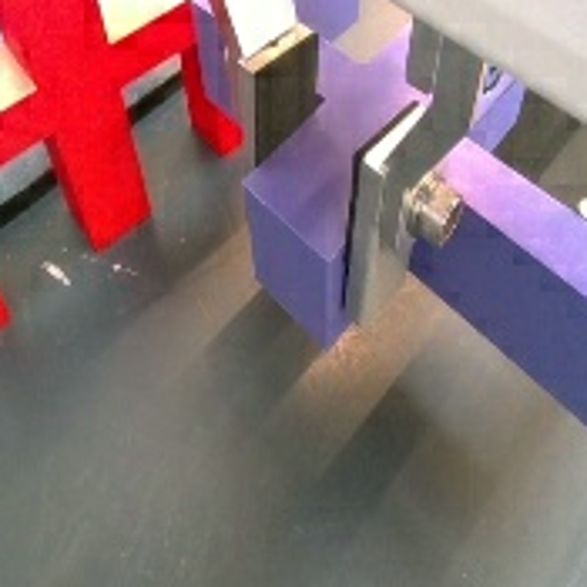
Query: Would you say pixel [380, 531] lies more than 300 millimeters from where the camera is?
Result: No.
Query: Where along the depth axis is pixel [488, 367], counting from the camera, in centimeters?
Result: 21.2 centimeters.
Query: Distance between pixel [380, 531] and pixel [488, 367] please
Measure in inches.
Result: 2.8 inches.
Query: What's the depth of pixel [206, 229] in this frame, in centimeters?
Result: 25.1 centimeters.
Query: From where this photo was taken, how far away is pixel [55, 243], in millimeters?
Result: 248 millimeters.
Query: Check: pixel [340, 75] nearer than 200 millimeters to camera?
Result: Yes.
